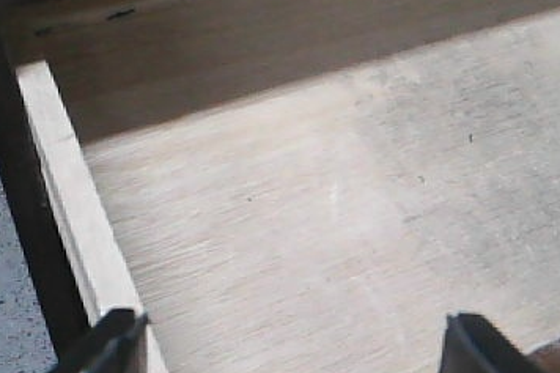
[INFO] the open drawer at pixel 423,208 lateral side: Right.
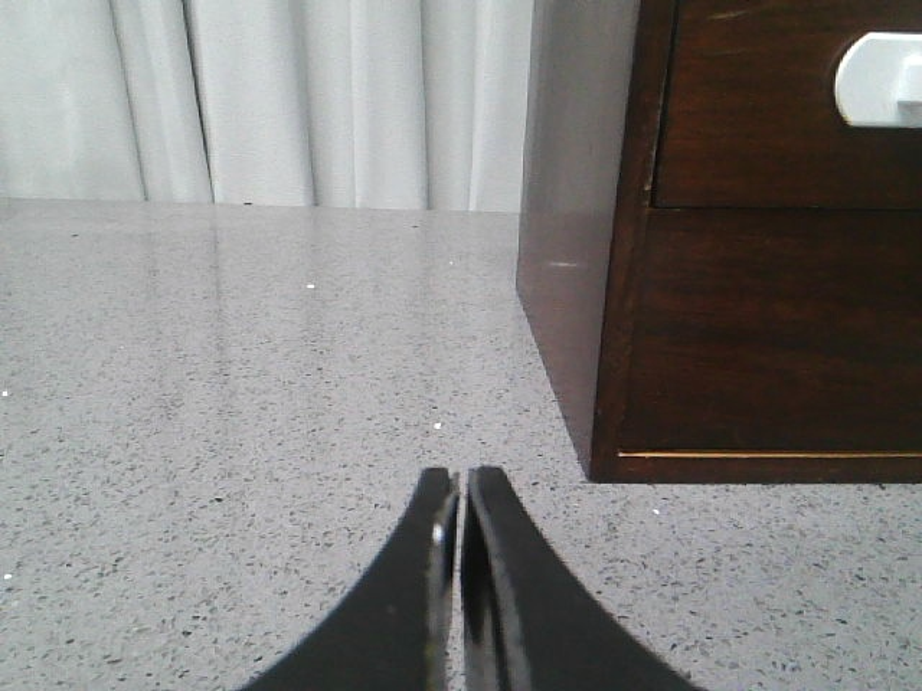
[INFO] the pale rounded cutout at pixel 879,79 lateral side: Right.
